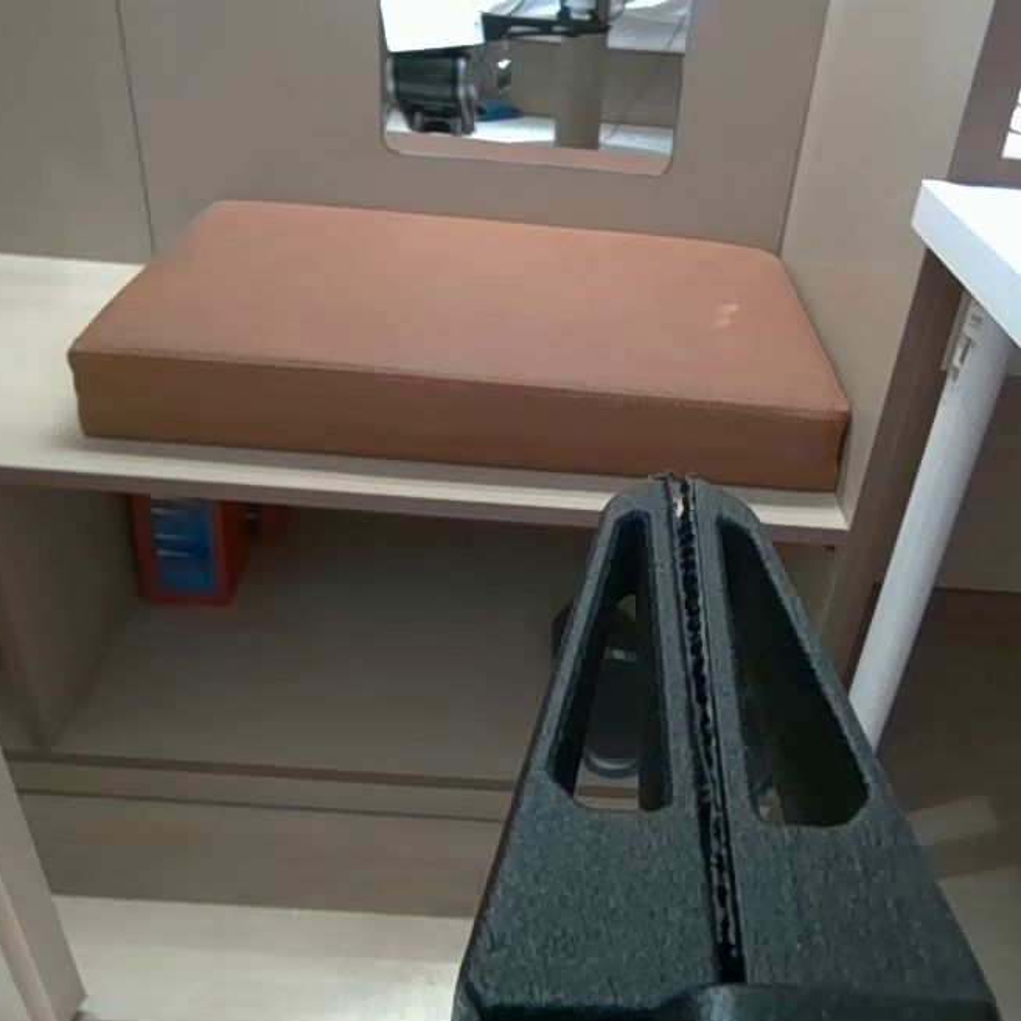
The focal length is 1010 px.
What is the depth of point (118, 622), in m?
1.21
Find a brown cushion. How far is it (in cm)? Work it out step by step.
Position in the image: (334, 331)
Endpoints: (101, 313), (828, 368)
Apparent size = √((828 - 101)² + (368 - 313)²) = 729 px
Real size ≈ 67.9 cm
Distance from the camera = focal length × real size / apparent size = 1010 × 67.9 / 729 = 94.1 cm
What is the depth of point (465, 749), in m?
1.14
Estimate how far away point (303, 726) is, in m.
1.15
